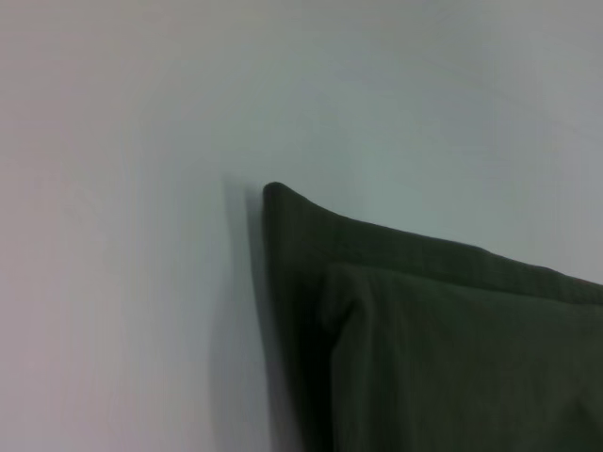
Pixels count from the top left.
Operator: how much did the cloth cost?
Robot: can't tell from the photo
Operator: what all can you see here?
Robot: there's a dark, folded piece of cloth on a plain pale surface.
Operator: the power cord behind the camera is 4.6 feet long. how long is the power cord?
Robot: 4.6 feet
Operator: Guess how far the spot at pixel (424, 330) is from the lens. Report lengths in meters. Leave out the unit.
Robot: 0.240
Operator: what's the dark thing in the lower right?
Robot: it looks like a piece of dark green folded fabric.
